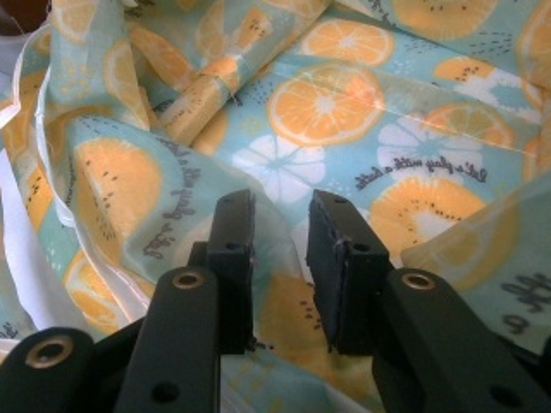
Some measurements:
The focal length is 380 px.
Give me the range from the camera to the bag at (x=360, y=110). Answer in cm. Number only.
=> 17.8
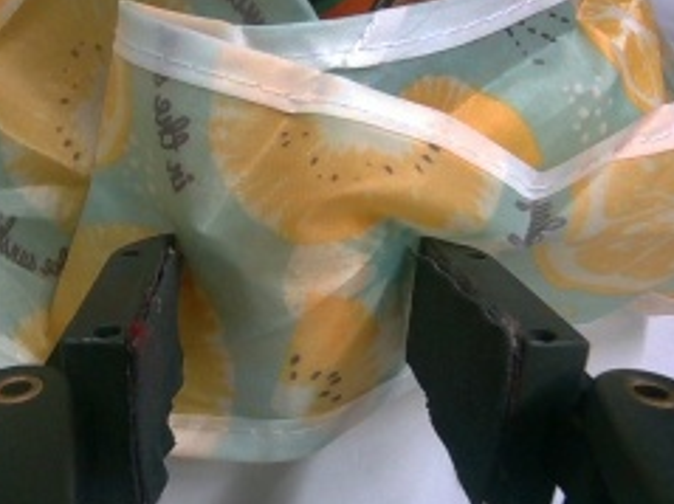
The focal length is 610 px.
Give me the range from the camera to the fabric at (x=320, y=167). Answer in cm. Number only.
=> 8.7
